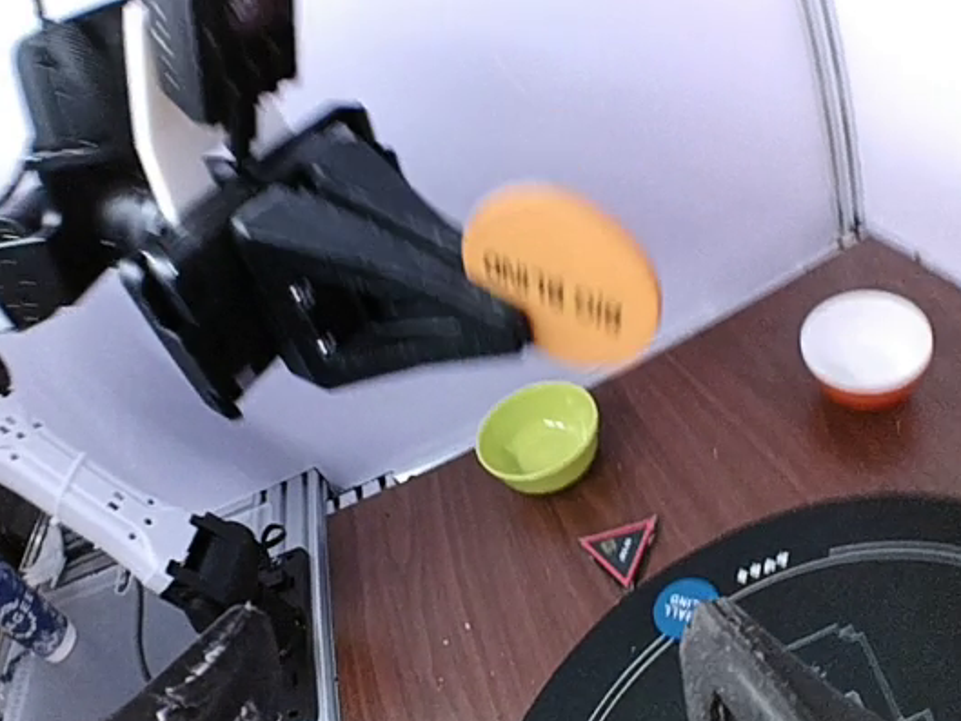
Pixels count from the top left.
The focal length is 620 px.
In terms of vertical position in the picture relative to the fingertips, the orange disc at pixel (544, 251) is further up.
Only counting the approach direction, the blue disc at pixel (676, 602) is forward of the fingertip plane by 8.5 in.
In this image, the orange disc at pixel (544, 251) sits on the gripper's right.
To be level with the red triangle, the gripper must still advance 11.1 in.
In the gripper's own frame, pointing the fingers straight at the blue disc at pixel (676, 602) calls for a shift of 5.8 in to the right and 10.2 in down.
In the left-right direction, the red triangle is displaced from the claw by 5.1 in to the right.
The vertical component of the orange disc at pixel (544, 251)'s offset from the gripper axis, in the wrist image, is 1.9 in up.
